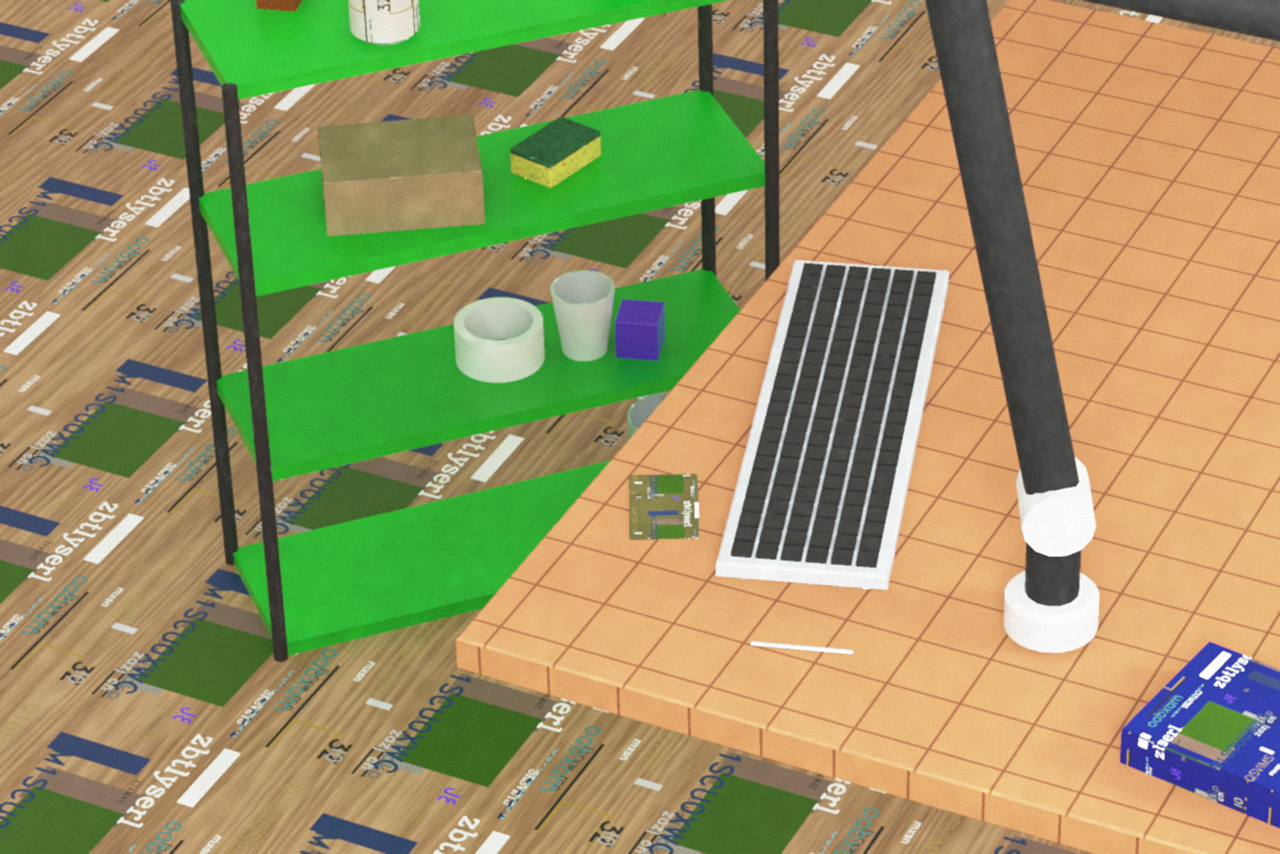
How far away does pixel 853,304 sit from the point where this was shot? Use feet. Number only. 11.2
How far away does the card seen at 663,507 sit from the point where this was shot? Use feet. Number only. 10.6
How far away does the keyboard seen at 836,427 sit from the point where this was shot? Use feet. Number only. 10.7
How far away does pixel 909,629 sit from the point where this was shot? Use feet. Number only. 10.1
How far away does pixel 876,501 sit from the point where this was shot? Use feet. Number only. 10.5
